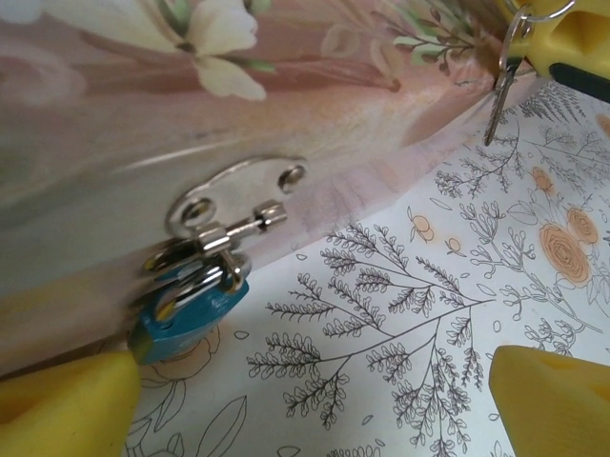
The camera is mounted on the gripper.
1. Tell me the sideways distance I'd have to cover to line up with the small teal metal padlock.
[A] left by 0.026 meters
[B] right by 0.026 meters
A
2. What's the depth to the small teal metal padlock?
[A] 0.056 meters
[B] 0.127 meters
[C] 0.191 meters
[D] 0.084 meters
D
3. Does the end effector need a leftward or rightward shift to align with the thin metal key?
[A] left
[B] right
B
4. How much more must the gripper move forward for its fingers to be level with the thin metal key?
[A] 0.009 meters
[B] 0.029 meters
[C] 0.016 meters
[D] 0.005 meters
B
